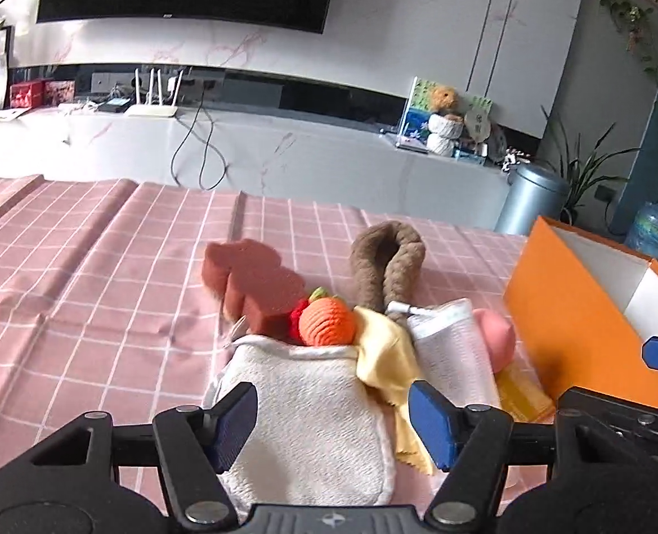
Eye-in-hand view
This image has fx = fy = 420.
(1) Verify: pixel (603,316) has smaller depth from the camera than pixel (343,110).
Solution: Yes
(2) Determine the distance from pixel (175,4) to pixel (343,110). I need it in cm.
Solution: ~83.9 cm
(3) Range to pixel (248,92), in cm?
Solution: ~164.4 cm
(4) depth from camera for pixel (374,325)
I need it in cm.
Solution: ~31.1 cm
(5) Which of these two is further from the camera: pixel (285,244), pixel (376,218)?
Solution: Pixel (376,218)
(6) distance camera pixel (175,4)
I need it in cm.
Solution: ~130.6 cm
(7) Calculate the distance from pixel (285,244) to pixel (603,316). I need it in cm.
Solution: ~36.0 cm
